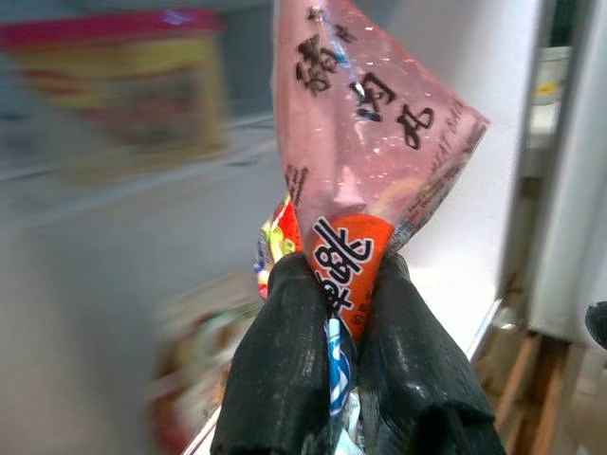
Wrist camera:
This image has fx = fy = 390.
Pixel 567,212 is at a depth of 28.1 centimetres.
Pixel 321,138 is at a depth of 6.6 centimetres.
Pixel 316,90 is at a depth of 6.6 centimetres.
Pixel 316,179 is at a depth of 6.7 centimetres.
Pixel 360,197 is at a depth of 6.4 centimetres.
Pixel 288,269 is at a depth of 7.2 centimetres.
